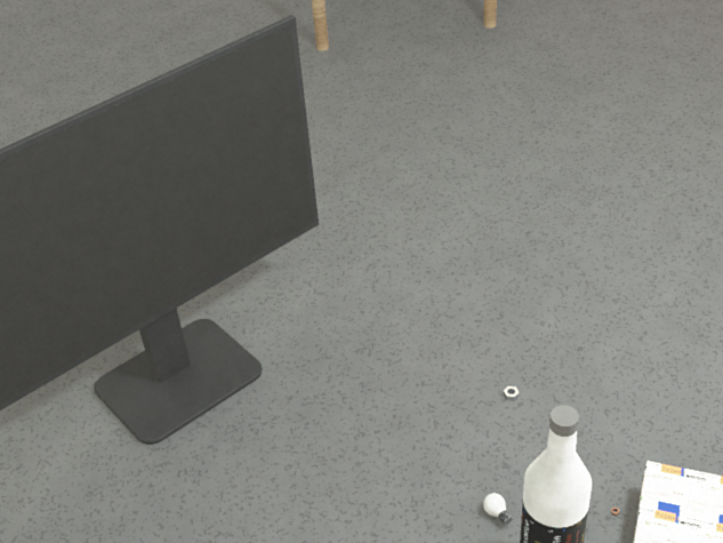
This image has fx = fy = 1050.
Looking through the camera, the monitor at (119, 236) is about one hundred thirty-nine centimetres away.
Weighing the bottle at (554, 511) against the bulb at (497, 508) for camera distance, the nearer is the bottle.
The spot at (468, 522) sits one hundred thirty-nine centimetres from the camera.
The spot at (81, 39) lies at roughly two hundred forty-three centimetres from the camera.
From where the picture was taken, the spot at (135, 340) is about one hundred sixty-nine centimetres away.
